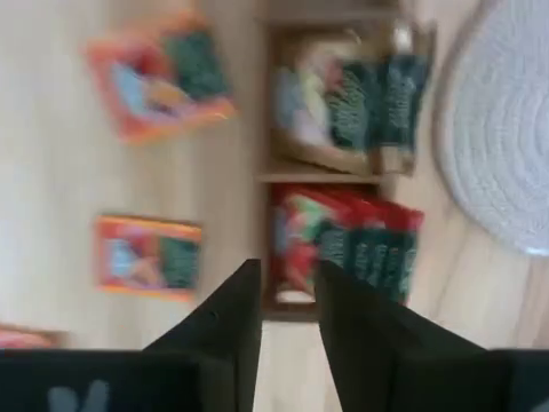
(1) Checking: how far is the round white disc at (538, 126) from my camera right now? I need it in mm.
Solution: Roughly 228 millimetres from the viewpoint.
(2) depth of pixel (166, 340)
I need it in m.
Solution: It's roughly 0.061 metres from the lens.
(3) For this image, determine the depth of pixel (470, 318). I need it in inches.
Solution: The depth is 11.2 inches.
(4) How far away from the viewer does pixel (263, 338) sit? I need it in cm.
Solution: Its depth is about 29.5 centimetres.
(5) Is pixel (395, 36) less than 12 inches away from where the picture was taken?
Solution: yes
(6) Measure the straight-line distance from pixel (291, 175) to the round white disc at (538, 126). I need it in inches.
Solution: ~6.1 inches
